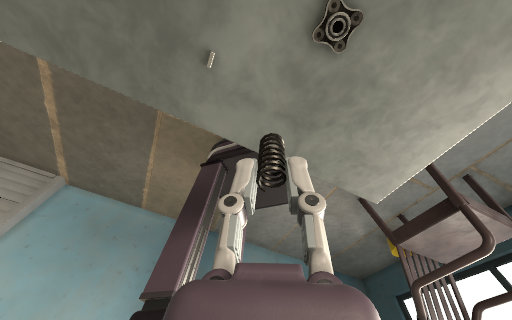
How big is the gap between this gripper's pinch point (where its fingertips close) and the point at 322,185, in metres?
1.468

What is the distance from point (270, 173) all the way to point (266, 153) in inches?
0.62

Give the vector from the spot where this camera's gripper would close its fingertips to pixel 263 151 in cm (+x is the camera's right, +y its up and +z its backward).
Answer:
(-0.4, 1.7, -1.3)

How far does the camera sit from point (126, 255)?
149.7 cm

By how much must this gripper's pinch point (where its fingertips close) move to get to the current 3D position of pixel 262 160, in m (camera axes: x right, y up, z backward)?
(-0.005, 0.011, -0.004)

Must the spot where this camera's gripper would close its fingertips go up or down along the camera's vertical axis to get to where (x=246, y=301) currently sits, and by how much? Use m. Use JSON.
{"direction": "down", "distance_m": 0.025}

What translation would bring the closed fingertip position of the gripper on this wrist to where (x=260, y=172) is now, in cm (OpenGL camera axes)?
(-0.7, 0.4, 0.5)

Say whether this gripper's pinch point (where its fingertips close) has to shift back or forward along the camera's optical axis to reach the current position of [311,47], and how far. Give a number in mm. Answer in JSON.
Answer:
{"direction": "forward", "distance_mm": 173}

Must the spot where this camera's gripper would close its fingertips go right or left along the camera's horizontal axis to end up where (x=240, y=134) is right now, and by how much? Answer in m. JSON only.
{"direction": "left", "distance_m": 0.041}

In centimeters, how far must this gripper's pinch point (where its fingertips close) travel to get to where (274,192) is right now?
108.8

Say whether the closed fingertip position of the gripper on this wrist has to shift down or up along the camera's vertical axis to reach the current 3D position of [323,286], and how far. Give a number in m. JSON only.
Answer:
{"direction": "down", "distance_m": 0.023}

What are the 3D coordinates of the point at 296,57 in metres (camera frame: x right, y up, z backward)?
(0.063, 0.160, -0.302)

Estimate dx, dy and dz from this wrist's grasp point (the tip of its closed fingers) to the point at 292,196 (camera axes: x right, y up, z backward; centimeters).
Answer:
(0.9, -0.7, 2.3)

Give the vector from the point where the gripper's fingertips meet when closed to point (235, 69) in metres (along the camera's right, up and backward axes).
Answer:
(-0.043, 0.160, -0.199)

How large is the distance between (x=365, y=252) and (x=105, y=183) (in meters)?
2.542

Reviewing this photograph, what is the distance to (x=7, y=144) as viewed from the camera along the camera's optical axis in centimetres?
145.7

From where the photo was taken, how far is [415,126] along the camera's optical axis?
35.5 centimetres

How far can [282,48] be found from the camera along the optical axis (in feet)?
0.971

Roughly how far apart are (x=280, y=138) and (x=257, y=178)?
45mm

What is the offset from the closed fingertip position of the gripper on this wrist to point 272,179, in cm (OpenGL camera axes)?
(0.2, -0.2, -1.0)
